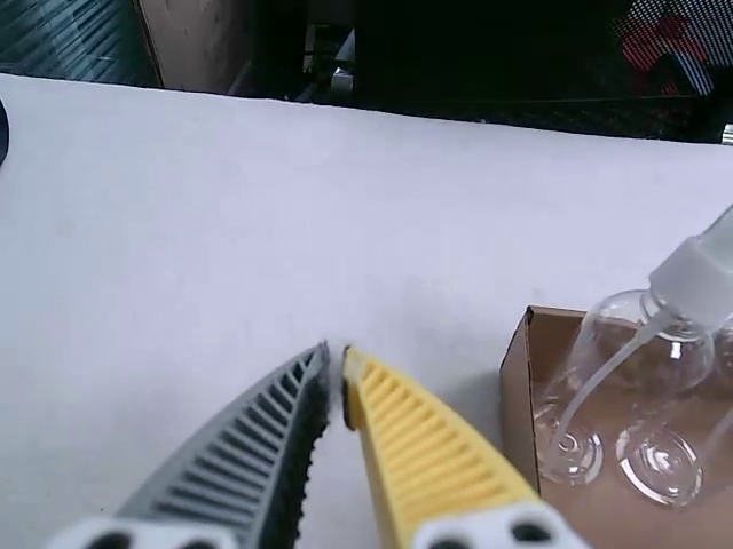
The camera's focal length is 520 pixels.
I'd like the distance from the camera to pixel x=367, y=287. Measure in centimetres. ~29.5 cm
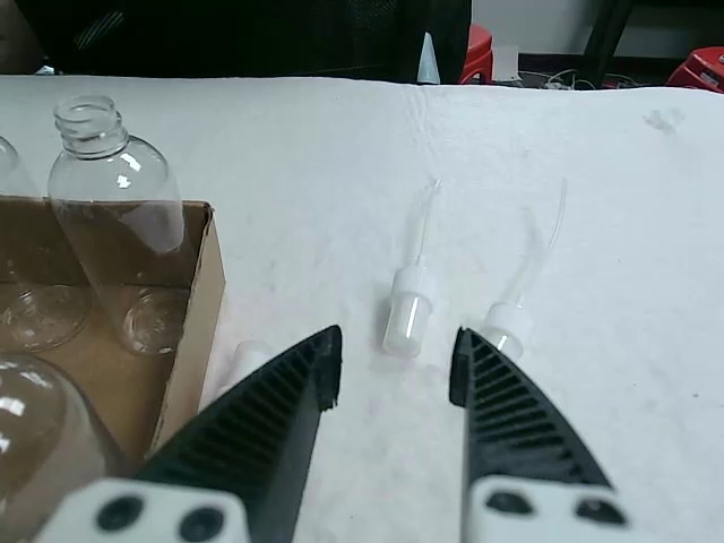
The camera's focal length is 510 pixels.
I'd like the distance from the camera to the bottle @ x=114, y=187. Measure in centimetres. ~17.4 cm
